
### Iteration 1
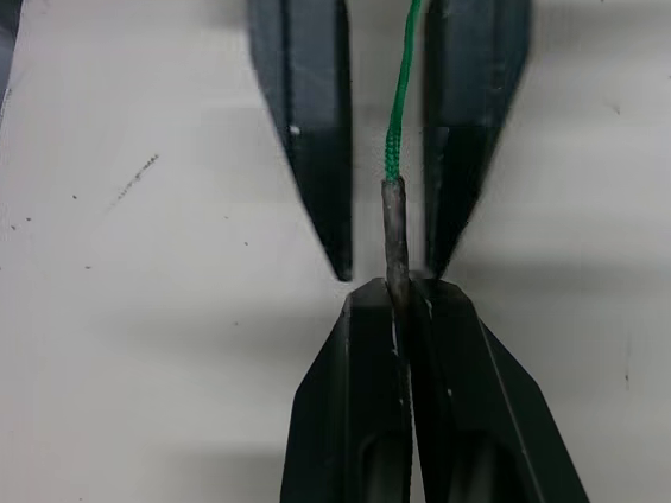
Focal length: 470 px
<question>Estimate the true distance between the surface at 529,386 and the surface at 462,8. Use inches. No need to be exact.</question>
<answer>2 in.</answer>

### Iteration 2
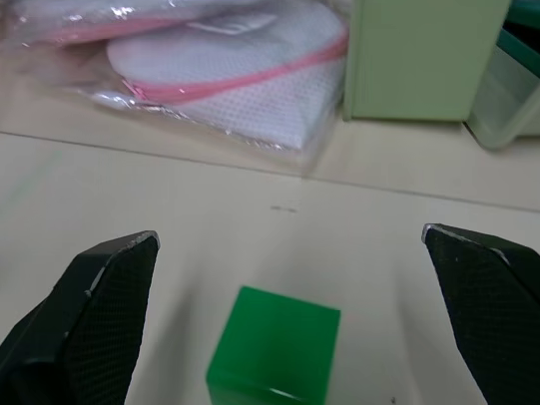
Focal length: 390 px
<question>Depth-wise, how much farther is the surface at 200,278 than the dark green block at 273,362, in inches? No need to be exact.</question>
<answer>2 in.</answer>
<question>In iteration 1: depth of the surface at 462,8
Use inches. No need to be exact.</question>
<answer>3 in.</answer>
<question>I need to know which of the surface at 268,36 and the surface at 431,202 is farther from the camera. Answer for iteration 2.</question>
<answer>The surface at 268,36.</answer>
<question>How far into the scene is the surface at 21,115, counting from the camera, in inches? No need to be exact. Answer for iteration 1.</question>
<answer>5 in.</answer>
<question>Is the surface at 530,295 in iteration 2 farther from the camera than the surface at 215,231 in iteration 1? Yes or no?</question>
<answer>No.</answer>
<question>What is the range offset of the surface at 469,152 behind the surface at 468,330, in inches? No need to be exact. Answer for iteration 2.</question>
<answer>5 in.</answer>
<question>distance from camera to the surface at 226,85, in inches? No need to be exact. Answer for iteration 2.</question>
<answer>8 in.</answer>
